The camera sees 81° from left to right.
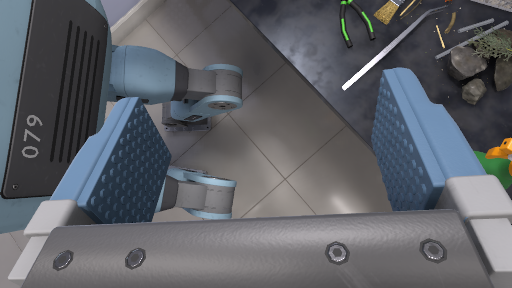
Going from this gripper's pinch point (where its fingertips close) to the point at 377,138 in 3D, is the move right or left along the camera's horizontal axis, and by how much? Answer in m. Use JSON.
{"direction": "right", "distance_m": 0.048}

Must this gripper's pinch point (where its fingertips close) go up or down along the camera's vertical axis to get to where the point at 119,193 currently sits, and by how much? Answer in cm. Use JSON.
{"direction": "down", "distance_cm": 2.8}

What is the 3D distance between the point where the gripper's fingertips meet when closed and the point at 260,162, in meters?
1.25

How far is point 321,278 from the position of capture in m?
0.06

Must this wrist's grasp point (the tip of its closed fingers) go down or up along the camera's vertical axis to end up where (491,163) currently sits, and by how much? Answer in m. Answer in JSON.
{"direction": "down", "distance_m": 0.039}

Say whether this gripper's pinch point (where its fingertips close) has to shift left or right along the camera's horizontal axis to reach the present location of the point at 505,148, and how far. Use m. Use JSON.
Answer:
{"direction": "right", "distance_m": 0.292}

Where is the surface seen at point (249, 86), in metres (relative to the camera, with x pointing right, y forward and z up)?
(-0.031, 1.425, 0.271)

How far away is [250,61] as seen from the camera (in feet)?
4.72

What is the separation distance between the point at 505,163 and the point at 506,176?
0.02m

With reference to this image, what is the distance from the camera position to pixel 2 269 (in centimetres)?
148.8

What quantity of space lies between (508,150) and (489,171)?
0.10m

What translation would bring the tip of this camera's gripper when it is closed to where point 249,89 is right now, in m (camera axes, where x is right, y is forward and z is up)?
(-0.033, 1.292, 0.246)

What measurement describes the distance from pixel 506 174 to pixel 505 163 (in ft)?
0.05

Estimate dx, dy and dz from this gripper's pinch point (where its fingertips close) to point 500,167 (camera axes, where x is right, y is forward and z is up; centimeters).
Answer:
(34.1, 29.4, -4.4)

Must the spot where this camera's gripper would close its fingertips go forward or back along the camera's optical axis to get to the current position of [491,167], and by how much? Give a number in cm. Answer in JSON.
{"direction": "forward", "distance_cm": 30.7}

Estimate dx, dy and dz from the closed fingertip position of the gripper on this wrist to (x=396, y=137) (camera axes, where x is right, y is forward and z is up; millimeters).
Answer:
(44, -30, -9)

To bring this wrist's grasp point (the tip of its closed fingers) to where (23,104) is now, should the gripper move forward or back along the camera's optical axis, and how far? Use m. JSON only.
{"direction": "forward", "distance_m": 0.227}

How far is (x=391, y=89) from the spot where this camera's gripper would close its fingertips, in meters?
0.05

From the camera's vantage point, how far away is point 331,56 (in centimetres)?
61.8

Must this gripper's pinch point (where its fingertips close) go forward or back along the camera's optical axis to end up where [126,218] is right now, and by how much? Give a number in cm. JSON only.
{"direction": "back", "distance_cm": 2.3}
